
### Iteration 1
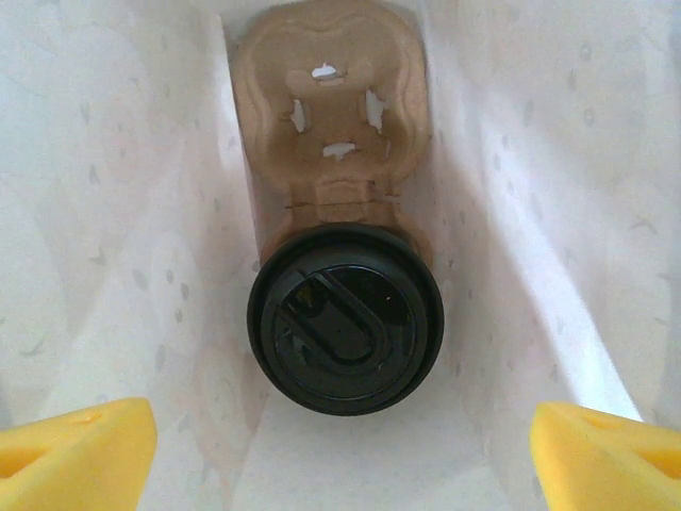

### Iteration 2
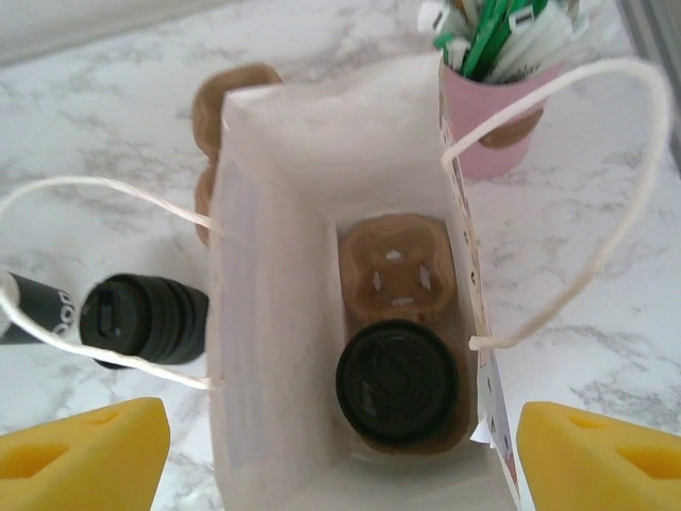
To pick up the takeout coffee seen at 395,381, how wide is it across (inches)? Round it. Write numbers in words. three inches
